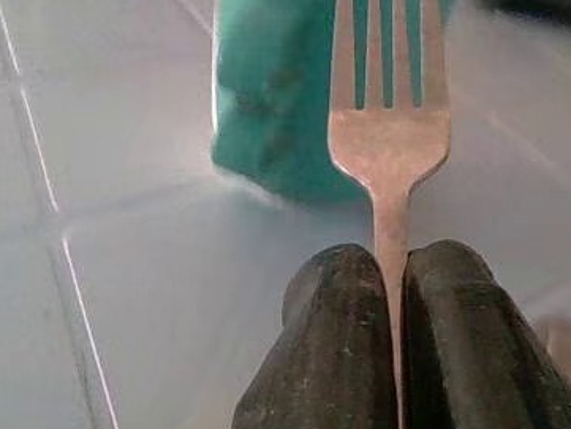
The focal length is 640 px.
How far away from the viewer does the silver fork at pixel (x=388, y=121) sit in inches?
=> Somewhere near 5.0 in.
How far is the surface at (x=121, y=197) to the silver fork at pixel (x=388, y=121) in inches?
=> I get 5.1 in.
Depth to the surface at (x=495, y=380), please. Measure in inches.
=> It's about 2.4 in away.
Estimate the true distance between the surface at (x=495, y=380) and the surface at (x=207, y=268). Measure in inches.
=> Looks like 5.9 in.
